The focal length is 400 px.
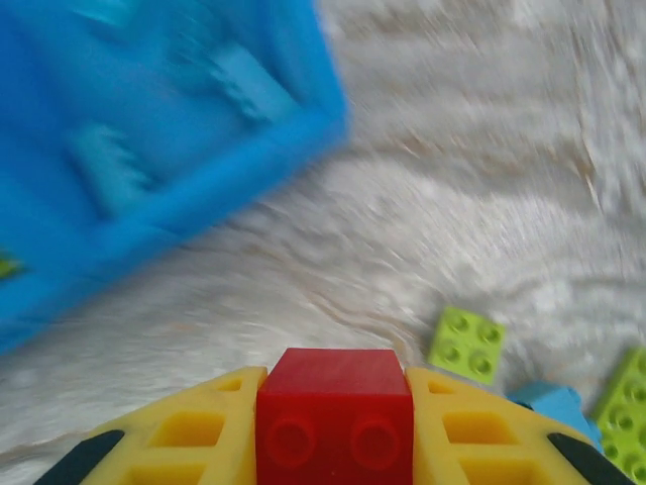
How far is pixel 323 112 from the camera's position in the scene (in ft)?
0.639

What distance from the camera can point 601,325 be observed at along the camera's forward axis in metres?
0.218

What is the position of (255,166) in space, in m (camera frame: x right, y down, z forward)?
(-0.036, -0.038, 0.197)

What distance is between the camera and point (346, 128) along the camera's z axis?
21.4cm

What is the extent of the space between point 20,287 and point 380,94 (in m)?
0.228

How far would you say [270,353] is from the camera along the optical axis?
224 mm

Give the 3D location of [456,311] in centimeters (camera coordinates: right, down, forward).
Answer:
(6.8, 3.6, 20.8)

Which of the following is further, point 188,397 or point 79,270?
point 79,270

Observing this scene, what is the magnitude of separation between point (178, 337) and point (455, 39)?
0.265m

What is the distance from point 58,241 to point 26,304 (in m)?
0.040

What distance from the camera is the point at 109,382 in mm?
224

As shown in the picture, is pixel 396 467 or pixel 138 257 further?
pixel 138 257

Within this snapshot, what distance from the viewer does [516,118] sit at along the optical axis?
0.253m

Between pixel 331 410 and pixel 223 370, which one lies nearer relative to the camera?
pixel 331 410

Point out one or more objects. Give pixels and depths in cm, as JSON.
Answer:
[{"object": "red brick", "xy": [333, 379], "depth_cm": 8.0}]

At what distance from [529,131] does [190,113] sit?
22.0 centimetres

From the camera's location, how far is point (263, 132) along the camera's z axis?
195 millimetres

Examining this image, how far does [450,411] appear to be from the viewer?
0.069 m
